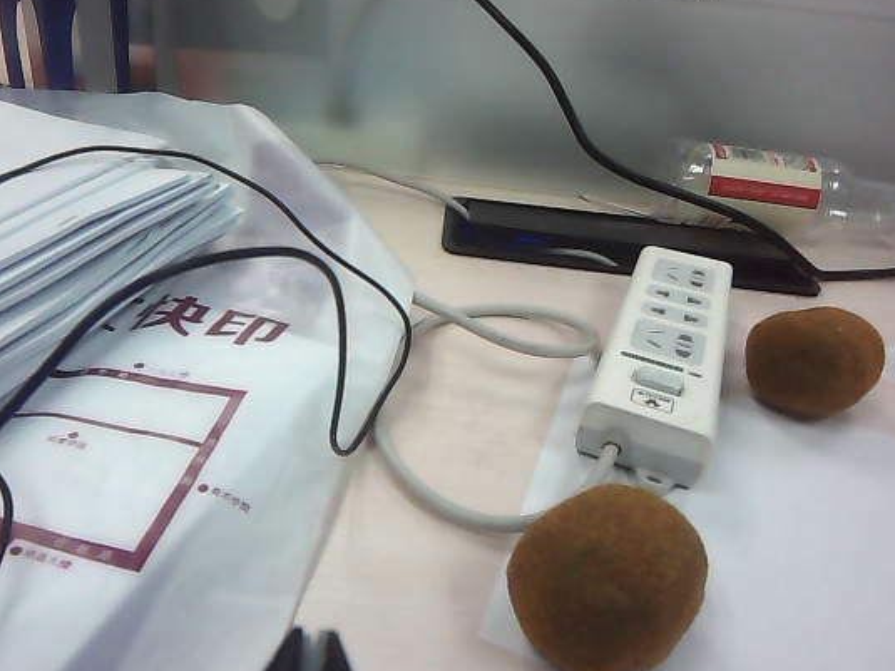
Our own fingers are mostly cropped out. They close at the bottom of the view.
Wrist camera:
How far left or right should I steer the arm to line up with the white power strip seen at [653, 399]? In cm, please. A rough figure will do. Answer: right: 13
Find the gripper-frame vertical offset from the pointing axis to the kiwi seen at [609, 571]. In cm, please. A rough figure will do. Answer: down: 10
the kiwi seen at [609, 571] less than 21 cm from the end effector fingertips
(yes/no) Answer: Yes.
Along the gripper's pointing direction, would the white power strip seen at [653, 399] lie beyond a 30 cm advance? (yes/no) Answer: No.
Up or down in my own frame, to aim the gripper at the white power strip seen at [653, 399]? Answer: down
